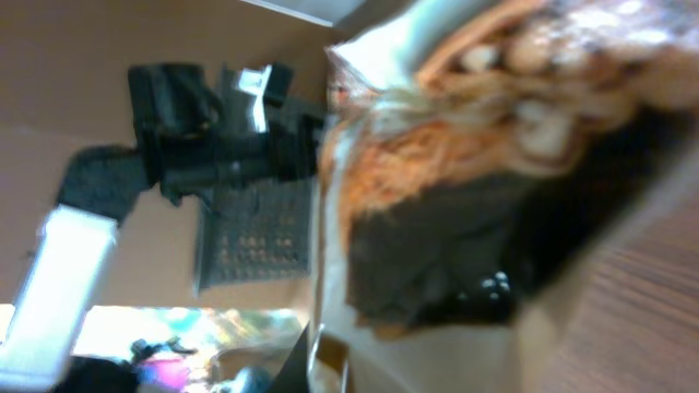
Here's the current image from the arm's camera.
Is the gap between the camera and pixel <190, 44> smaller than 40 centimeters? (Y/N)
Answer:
N.
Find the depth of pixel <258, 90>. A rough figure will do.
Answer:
39 centimeters.
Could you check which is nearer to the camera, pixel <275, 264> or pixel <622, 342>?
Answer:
Pixel <622, 342>.
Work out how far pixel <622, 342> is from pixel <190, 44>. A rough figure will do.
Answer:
95 centimeters.
